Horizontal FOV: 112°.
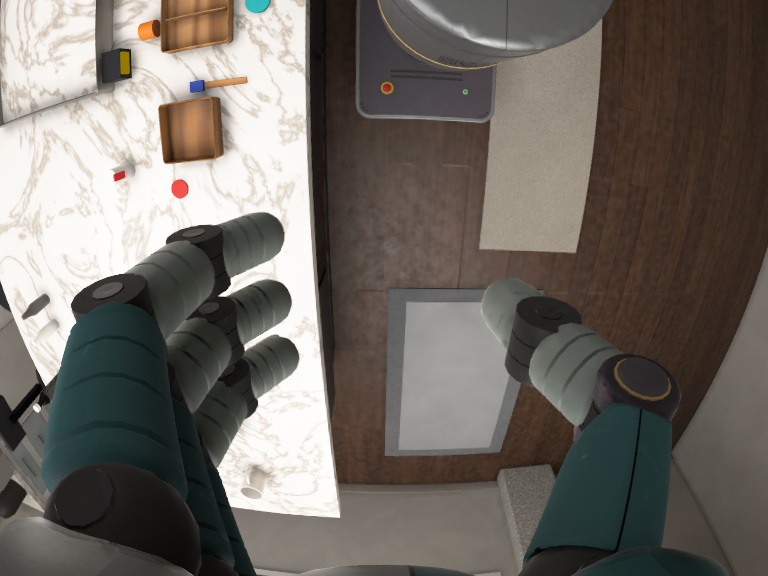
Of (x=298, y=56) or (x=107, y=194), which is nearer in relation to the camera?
(x=298, y=56)

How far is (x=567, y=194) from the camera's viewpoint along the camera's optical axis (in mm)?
1776

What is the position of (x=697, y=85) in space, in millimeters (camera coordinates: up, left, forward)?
(1112, -1721, 1457)

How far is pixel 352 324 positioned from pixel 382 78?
1.29m

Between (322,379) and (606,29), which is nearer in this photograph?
(322,379)

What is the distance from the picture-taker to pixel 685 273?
1.98 meters

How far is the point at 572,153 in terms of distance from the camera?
167.9 cm

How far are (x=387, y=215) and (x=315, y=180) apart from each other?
49.5 cm

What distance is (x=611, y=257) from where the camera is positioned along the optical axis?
1.94m

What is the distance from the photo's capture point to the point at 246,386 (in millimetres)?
185

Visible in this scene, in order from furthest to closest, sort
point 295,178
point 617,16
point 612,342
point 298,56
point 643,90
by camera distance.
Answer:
point 612,342 → point 643,90 → point 617,16 → point 295,178 → point 298,56

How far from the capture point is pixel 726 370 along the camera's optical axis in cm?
228.0

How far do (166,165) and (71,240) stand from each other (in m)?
0.43

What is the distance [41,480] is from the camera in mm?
2018

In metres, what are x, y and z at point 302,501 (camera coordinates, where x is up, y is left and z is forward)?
(-0.871, 0.333, 1.413)

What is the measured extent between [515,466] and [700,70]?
3.01 meters

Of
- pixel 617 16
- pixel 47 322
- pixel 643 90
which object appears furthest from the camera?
pixel 643 90

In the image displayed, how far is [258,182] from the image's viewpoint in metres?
0.84

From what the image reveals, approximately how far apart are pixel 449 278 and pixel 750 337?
2.49 metres

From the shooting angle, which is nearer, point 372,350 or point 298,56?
point 298,56

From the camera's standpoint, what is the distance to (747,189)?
5.576 ft

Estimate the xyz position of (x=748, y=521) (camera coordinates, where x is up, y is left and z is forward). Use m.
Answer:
(-1.779, -2.777, 1.658)

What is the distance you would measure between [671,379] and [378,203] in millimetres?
1771
